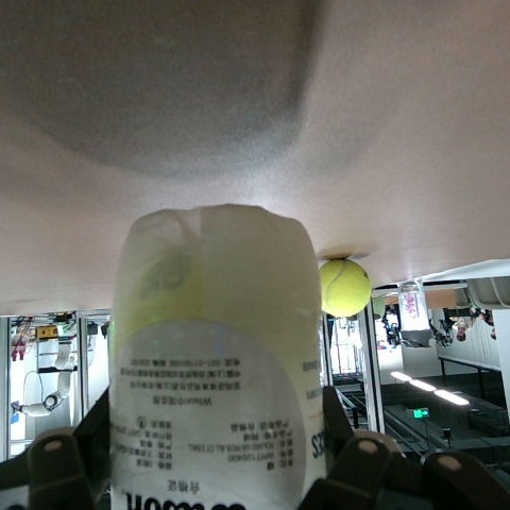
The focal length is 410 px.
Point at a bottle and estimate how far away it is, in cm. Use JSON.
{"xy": [217, 425], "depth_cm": 11.0}
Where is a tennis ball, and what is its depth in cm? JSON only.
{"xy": [346, 286], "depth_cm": 45.5}
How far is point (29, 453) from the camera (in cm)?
10.7
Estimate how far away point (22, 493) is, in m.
0.102
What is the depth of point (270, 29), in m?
0.087
